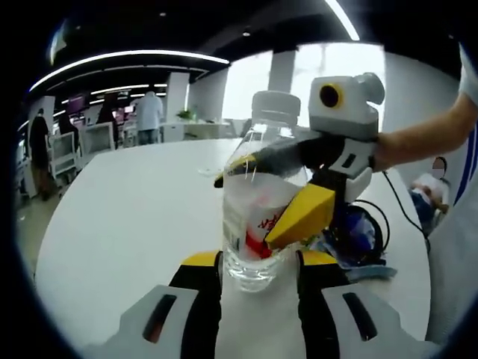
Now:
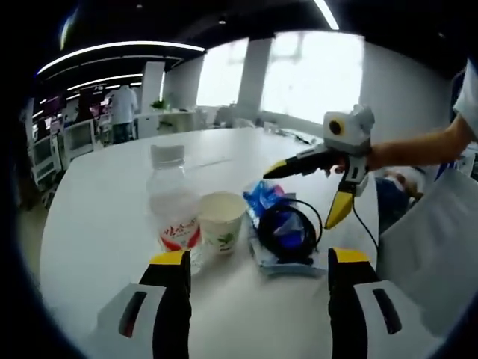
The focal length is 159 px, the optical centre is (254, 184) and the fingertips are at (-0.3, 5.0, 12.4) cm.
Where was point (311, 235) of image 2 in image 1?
[379, 238]
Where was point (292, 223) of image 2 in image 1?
[363, 225]
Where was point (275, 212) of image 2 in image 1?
[345, 213]
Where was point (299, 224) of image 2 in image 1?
[370, 225]
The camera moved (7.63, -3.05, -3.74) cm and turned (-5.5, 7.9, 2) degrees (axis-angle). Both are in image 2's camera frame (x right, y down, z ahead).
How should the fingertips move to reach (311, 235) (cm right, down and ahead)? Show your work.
In image 1: (379, 238)
Lens distortion: too large to triangulate
Estimated depth ≈ 25.3 cm
Right of the camera ≈ 9.8 cm
Down from the camera ≈ 8.9 cm
Offset = (right, down, depth) - fingertips = (9.8, 8.9, 25.3) - (-0.3, 5.0, 12.4) = (10.1, 3.9, 12.9) cm
Between the fingers? no
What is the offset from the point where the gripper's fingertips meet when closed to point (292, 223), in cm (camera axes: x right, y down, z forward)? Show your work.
In image 1: (363, 225)
Lens distortion: too large to triangulate
Estimated depth ≈ 26.4 cm
Right of the camera ≈ 6.6 cm
Down from the camera ≈ 6.7 cm
Offset = (right, down, depth) - fingertips = (6.6, 6.7, 26.4) - (-0.3, 5.0, 12.4) = (6.9, 1.7, 14.0) cm
Between the fingers? no
